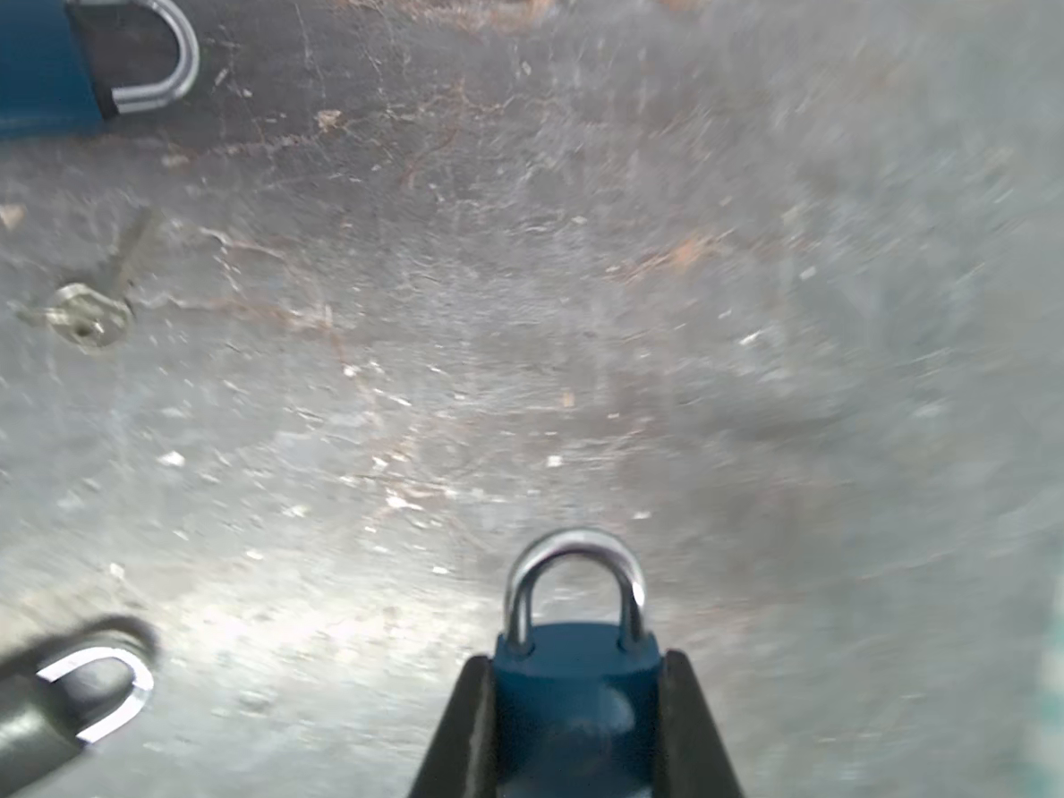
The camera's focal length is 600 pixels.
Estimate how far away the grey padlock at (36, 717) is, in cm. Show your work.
Real span ≈ 2.9 cm
Opposite edges: (10, 674), (65, 763)
Span in the image = √((65 - 10)² + (763 - 674)²) = 105 px
Depth = focal length · real span / span in the image = 600 · 2.9 / 105 = 16.6 cm
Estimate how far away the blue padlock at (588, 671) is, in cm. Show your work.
Real span ≈ 2.4 cm
Opposite edges: (494, 671), (659, 671)
Span in the image = 659 - 494 = 165 px
Depth = focal length · real span / span in the image = 600 · 2.4 / 165 = 8.7 cm
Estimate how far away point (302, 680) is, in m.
0.21
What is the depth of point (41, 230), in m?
0.17
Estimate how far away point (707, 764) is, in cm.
7.0
